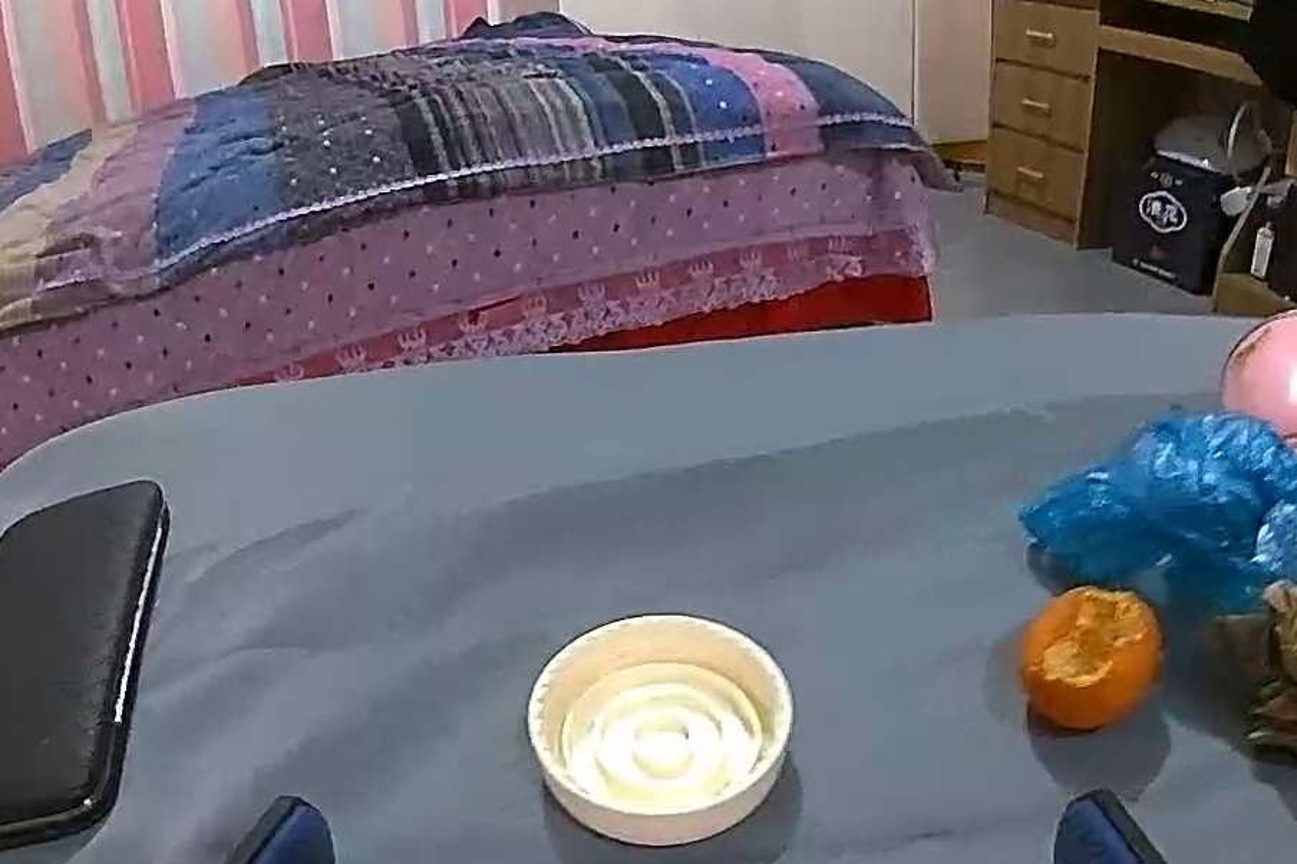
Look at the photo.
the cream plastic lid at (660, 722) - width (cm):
6.0
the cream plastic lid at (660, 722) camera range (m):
0.207
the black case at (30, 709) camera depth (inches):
8.2
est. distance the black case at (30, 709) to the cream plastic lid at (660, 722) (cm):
18.9
